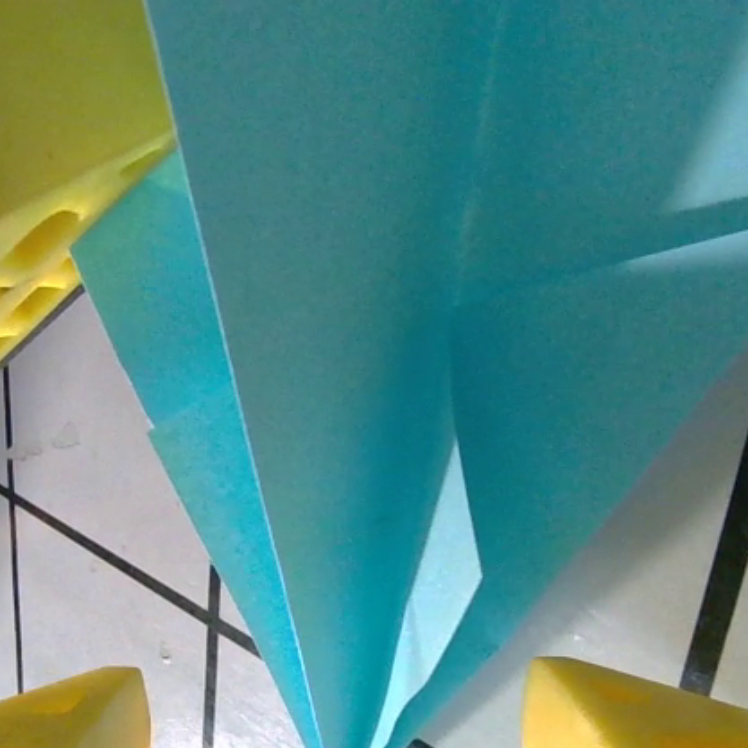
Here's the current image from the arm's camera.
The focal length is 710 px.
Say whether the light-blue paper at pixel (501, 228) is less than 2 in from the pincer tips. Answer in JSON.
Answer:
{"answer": false}
